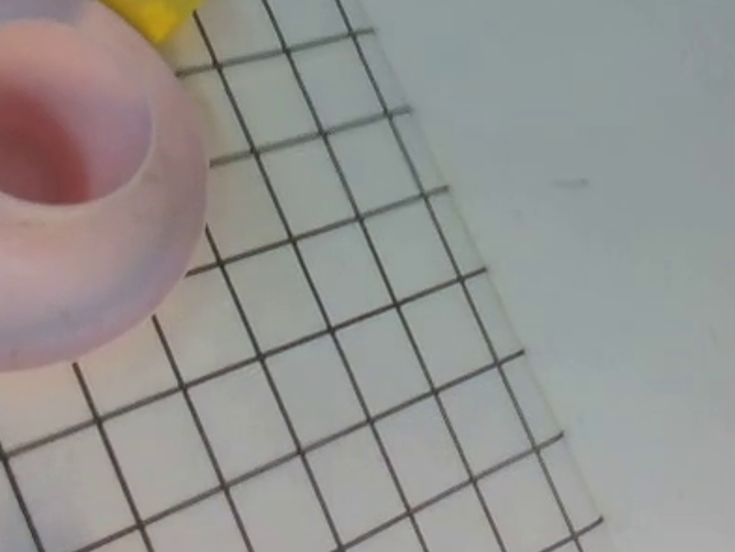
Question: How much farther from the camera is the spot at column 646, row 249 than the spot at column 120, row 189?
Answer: 10.1 cm.

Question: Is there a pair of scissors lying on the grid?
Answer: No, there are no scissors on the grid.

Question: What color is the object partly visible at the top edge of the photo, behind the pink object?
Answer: Yellow.

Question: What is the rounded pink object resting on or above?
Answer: It is over a white surface marked with a grid of dark lines.

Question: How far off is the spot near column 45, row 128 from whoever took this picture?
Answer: 48.5 cm.

